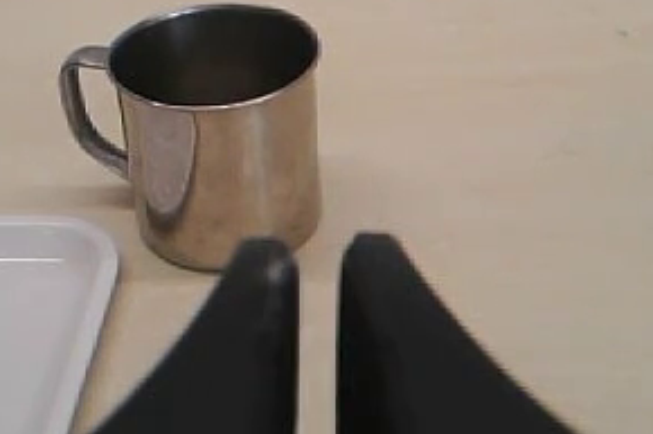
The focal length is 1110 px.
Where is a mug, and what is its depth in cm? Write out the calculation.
Position in the image: (215, 82)
Edges: (189, 7), (189, 266)
Apparent span = 266 - 7 = 259 px
Physical span: about 10.5 cm
Depth = focal length * physical span / apparent span = 1110 * 10.5 / 259 = 45.0 cm
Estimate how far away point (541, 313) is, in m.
0.404
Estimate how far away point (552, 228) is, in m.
0.447
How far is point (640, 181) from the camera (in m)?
0.474
